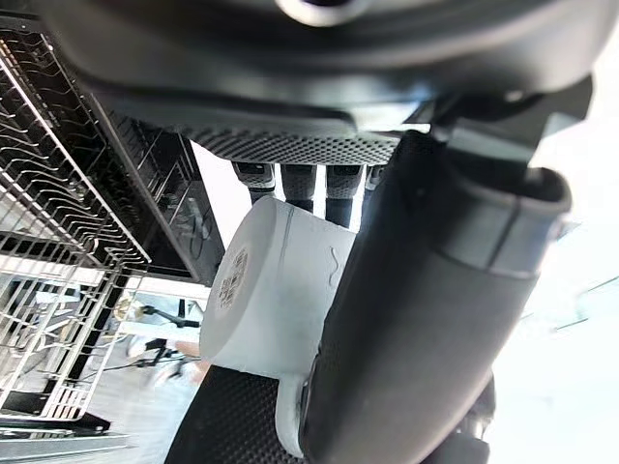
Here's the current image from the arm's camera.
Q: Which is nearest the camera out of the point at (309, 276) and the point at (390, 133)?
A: The point at (390, 133)
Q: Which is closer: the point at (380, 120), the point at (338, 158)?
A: The point at (380, 120)
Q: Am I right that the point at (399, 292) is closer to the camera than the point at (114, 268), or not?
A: Yes
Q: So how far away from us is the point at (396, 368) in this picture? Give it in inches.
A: 2.2 inches
